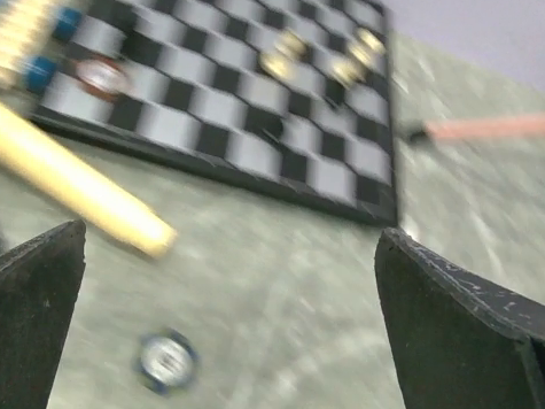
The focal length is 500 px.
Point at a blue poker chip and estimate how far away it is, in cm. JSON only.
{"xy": [168, 356], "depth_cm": 32.3}
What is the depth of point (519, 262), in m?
0.480
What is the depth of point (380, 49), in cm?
55.2
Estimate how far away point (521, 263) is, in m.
0.480
